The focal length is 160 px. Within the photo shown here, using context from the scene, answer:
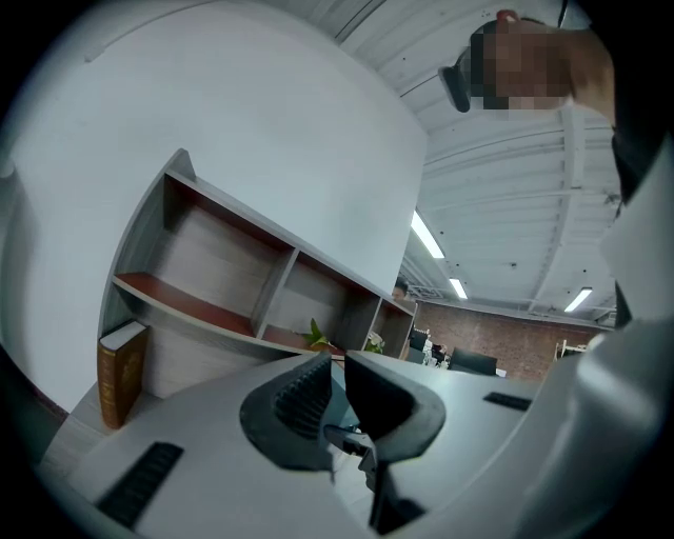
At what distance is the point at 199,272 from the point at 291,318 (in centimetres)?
27.7

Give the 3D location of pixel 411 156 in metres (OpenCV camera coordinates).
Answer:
(0.508, -0.769, 0.861)

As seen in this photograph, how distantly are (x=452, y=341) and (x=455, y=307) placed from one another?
3.407 ft

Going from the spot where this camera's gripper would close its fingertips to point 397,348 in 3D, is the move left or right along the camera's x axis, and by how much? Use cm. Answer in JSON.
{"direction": "right", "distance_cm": 25.0}

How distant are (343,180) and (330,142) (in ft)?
0.540

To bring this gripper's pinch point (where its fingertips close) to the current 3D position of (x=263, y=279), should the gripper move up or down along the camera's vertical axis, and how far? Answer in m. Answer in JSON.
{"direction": "up", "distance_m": 0.031}

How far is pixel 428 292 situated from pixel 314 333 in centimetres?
501.3

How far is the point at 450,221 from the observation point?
78.45 inches

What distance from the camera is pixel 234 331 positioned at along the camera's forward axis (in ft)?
0.861

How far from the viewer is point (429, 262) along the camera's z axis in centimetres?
323.5

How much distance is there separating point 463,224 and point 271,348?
271.0 centimetres

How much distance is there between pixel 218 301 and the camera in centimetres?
34.1

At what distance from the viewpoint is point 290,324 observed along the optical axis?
45.3 centimetres

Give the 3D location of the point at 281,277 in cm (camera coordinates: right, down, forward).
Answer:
(-10.8, 1.2, 31.2)

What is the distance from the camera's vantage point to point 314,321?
447 mm

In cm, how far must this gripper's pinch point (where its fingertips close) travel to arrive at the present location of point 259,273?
36.1

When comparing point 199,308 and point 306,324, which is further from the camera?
point 306,324

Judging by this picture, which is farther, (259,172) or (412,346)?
(412,346)

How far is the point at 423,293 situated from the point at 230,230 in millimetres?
5369

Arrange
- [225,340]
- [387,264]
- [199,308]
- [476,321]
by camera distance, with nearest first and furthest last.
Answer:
[199,308] → [225,340] → [387,264] → [476,321]

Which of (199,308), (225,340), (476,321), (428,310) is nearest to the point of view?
(199,308)

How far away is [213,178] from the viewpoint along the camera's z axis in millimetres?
318

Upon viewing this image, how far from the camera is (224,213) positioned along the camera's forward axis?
0.273 metres

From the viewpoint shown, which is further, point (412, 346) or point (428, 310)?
point (428, 310)

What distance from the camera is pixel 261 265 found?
1.321ft

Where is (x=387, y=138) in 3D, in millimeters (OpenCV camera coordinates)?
(293, -751, 715)

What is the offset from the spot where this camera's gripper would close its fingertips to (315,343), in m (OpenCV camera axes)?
(-0.062, 0.146, 0.302)
